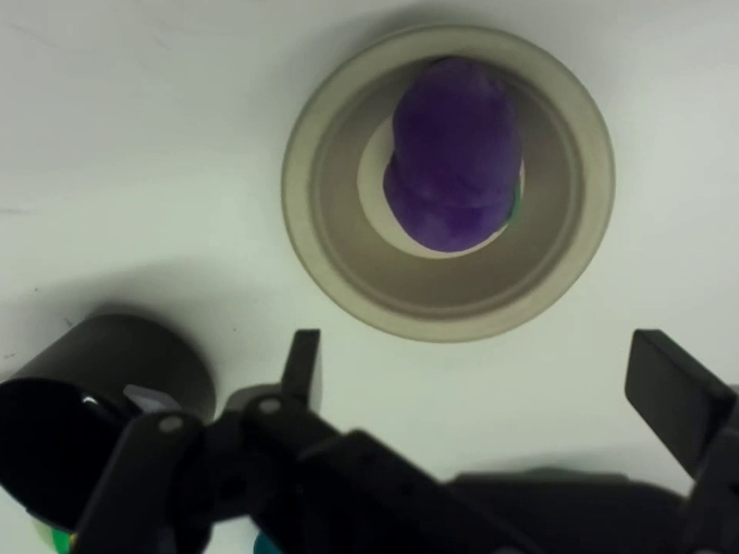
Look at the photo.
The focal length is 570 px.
1. closer one? point x=326, y=123 / point x=261, y=285
Answer in a sentence.
Point x=326, y=123 sits closer.
2. Of point x=150, y=247 and point x=367, y=92, is the latter farther from the camera? Answer yes or no.
No.
3. How far does point x=661, y=230 lie from the point of view of this shot? Tell me briefly.
Close to 312mm.
4. How far does the camera sit from point x=446, y=276? Answer in a sentence.
It's 309mm away.
5. what is distance of point x=118, y=238 to the camera
Tell me briefly.
Approximately 340mm.
6. Please give distance of point x=661, y=230 from point x=326, y=123. Answer in a sentence.
I'd say 191mm.
7. Distance between point x=367, y=92 and point x=118, y=238 please
Tell me briefly.
About 181mm apart.
